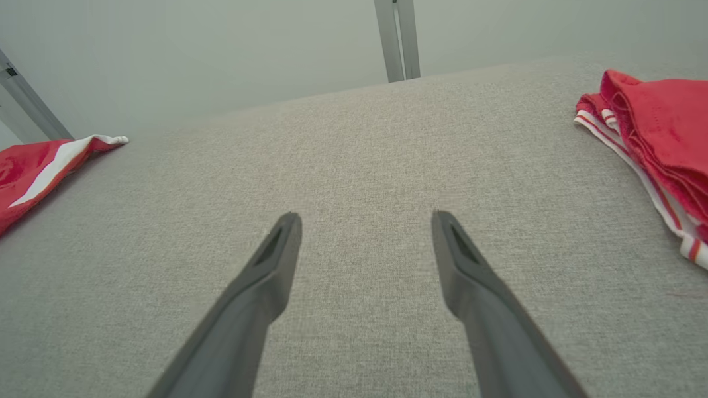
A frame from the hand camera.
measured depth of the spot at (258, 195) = 30.2cm
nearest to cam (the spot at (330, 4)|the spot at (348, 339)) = The spot at (348, 339)
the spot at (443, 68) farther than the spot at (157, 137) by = 22.4cm
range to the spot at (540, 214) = 21.6cm
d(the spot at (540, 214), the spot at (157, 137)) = 51.8cm
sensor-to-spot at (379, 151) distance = 30.9cm
